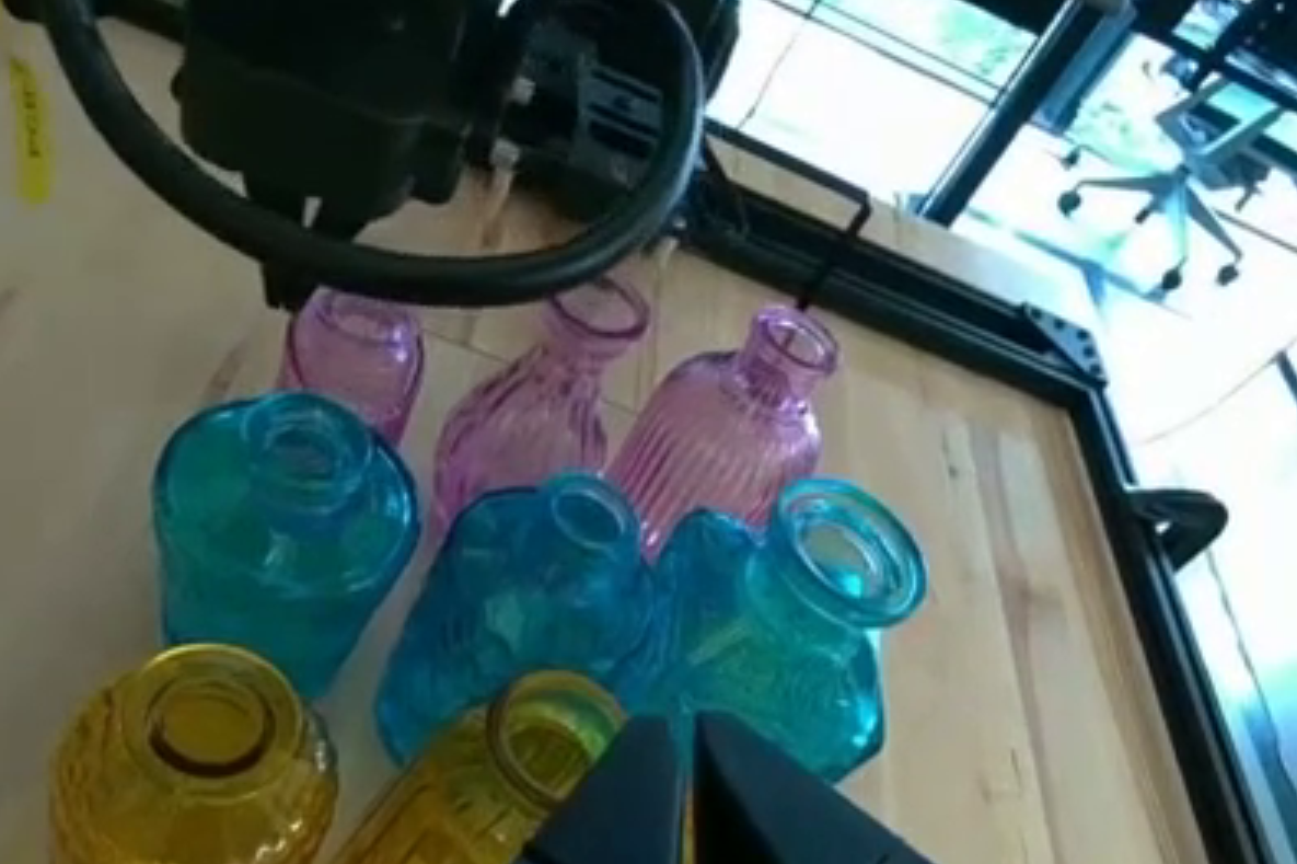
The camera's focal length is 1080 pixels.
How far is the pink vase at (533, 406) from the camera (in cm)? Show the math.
True span ≈ 4.9 cm
Opposite edges: (496, 374), (603, 466)
Apparent span = √((603 - 496)² + (466 - 374)²) = 141 px
Distance = focal length · true span / apparent span = 1080 · 4.9 / 141 = 37.5 cm
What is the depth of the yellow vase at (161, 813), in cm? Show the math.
True span ≈ 5.8 cm
Opposite edges: (50, 816), (333, 810)
Apparent span = √((333 - 50)² + (816 - 810)²) = 283 px
Distance = focal length · true span / apparent span = 1080 · 5.8 / 283 = 22.1 cm
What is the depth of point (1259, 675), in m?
2.222
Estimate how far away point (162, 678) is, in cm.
22.1
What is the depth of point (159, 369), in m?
0.454
